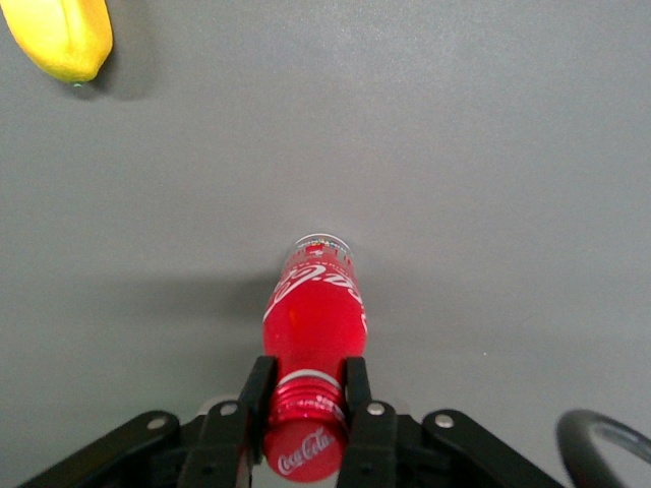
Input: Compare the surface at (168, 86) with the surface at (303, 270): which one is closer to the camera?
Output: Pretty sure it's the surface at (303, 270).
Input: Please give distance of the bottle located at (315, 311) from the surface at (423, 232). (Unit: mm)
Output: About 158 millimeters, straight-line.
Input: I'd like the distance from the camera to the bottle located at (315, 311). (Unit: mm)
Output: Close to 157 millimeters.
Input: How far off is the surface at (529, 202) from whoever took this picture? (Unit: mm)
Output: Roughly 290 millimeters.
